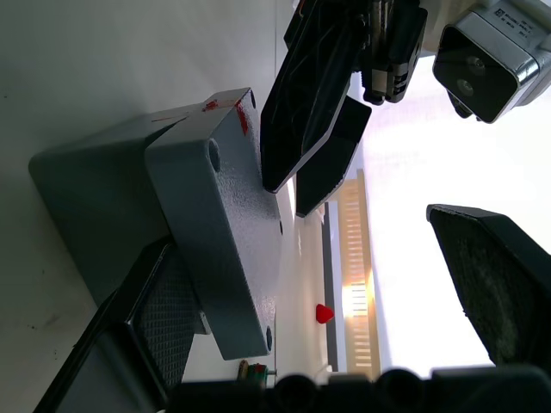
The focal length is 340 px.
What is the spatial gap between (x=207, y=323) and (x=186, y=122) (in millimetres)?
58

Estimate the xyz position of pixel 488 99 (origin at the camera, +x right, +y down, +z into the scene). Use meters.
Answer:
(0.088, -0.045, 0.137)

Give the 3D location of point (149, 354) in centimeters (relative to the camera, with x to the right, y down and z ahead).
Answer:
(-2.5, 2.9, 6.4)

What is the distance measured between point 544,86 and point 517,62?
0.089 ft

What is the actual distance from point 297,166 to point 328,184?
5.9 centimetres

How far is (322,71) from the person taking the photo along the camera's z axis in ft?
0.37

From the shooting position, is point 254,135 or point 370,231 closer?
point 254,135

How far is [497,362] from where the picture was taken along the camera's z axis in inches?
2.78

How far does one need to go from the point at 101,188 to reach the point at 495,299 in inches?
4.10

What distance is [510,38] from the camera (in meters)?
0.12

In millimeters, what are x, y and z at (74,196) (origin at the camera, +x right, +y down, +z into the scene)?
(-61, -3, 98)

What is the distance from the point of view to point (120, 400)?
0.06 m

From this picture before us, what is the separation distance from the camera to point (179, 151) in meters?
0.07

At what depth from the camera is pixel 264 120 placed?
119 mm

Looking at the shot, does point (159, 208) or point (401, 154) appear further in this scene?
point (401, 154)

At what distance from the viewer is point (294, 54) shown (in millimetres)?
115

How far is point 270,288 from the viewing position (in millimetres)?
112

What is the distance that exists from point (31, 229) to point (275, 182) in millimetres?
77

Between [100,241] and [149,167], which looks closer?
[149,167]

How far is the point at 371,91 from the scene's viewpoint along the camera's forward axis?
0.17 metres

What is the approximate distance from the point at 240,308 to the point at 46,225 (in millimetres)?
66

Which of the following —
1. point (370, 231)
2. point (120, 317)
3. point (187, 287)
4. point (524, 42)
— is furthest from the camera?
point (370, 231)

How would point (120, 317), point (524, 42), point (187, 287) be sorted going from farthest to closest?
point (524, 42) > point (187, 287) > point (120, 317)
